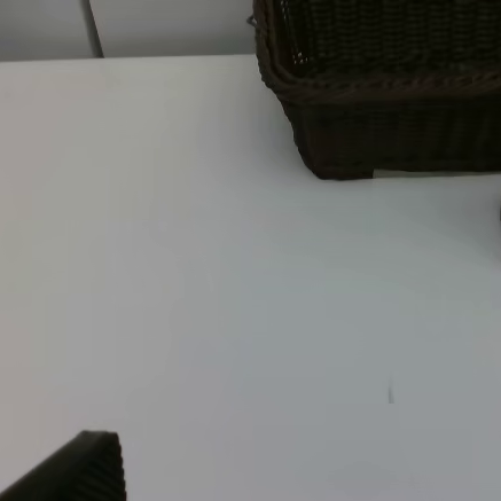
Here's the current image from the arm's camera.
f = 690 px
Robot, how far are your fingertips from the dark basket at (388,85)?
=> About 368 mm.
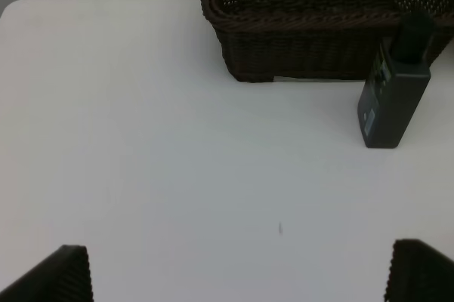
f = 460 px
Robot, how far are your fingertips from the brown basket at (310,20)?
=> About 375 mm.
